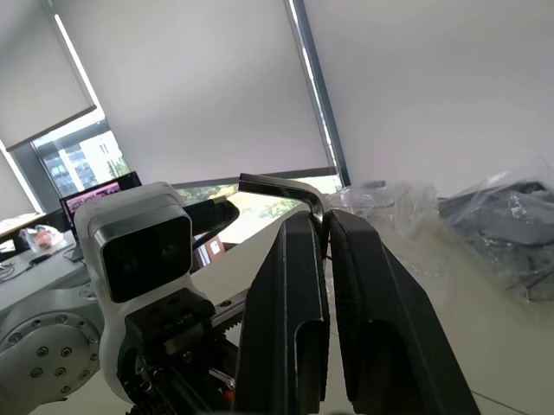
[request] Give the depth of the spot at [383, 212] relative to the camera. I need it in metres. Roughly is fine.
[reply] 0.62 m
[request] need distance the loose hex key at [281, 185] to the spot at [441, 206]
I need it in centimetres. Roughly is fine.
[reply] 53 cm
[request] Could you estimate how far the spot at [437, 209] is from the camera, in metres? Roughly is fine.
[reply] 0.57 m
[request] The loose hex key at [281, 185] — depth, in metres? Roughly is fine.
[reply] 0.11 m
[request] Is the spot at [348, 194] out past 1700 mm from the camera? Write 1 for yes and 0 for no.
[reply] 0
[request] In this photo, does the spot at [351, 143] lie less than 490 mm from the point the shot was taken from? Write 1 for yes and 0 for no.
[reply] 0
